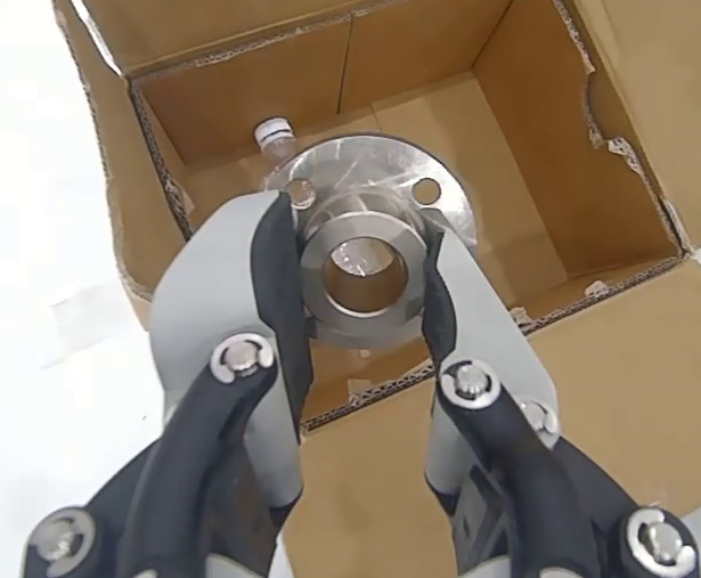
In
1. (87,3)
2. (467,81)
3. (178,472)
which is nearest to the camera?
(178,472)

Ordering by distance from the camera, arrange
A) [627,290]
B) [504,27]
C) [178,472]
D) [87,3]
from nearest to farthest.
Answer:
1. [178,472]
2. [87,3]
3. [627,290]
4. [504,27]

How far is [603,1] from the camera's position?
0.351 m

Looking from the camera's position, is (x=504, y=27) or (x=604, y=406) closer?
(x=604, y=406)

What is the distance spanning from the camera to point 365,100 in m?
0.485

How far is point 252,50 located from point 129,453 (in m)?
0.329

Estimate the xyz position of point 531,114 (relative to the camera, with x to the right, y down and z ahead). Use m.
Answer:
(0.154, -0.148, 0.447)

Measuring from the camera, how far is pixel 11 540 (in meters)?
0.436

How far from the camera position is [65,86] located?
475 mm

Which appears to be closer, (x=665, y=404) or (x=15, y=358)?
(x=665, y=404)

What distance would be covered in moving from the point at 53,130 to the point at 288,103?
0.217 m

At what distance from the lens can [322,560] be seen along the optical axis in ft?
0.956

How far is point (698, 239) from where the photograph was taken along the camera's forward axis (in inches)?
13.58

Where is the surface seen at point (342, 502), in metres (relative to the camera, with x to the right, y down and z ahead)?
(-0.004, 0.114, 0.298)

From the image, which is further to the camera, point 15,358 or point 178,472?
point 15,358

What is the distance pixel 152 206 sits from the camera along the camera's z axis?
28.0cm

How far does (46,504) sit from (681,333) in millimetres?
480

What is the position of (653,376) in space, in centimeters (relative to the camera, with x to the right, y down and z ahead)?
(17.5, 5.1, 31.0)

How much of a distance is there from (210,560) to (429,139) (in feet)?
1.572

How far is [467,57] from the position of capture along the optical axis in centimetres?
48.4

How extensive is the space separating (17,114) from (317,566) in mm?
443

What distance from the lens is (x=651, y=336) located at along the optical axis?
0.320m

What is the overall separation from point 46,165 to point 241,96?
20.4 cm
